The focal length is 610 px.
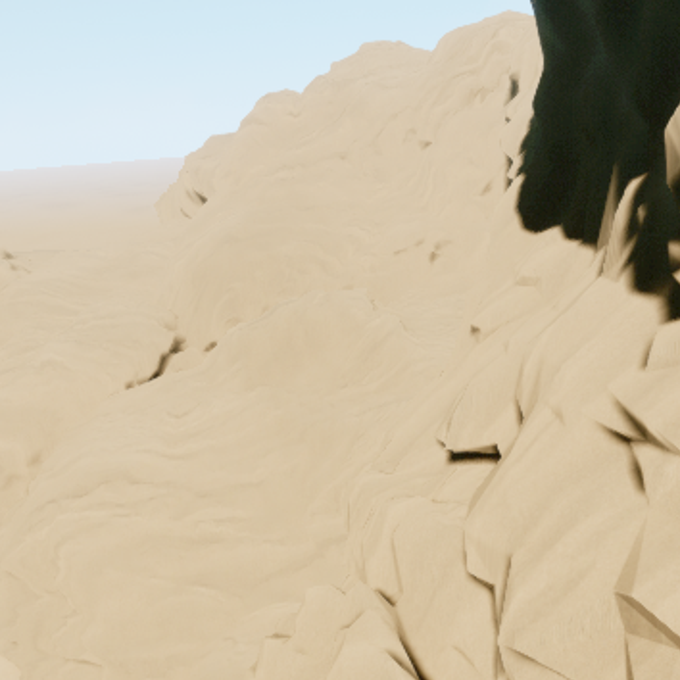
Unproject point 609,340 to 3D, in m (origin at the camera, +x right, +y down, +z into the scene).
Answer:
(3.15, 0.00, 6.86)

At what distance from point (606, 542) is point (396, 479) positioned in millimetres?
5608

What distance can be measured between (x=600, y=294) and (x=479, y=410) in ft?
8.66

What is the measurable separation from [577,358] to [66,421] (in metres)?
29.7

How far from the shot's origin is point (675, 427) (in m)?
5.22

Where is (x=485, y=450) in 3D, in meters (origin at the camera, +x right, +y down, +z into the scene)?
(2.27, 1.67, 9.43)

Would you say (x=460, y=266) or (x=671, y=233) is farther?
(x=460, y=266)

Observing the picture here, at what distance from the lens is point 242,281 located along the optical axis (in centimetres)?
3484

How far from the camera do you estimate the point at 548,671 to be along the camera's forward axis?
534cm

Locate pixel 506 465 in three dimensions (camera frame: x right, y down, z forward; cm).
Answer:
(202, 148, 733)

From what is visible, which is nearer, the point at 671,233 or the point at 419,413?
the point at 671,233

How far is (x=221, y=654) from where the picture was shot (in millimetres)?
22971

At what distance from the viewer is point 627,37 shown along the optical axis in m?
7.61

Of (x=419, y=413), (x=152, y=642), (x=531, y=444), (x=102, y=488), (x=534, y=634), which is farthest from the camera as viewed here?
(x=102, y=488)

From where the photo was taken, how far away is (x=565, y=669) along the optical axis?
16.9 ft

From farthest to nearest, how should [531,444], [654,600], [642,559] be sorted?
[531,444]
[642,559]
[654,600]

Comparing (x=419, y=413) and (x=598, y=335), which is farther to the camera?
(x=419, y=413)

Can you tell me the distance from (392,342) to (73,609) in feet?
54.1

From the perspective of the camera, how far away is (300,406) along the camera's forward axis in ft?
87.9

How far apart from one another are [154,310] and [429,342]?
17.9m

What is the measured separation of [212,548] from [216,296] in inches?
575

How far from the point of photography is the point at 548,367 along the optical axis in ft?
25.3

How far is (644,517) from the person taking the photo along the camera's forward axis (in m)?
5.27
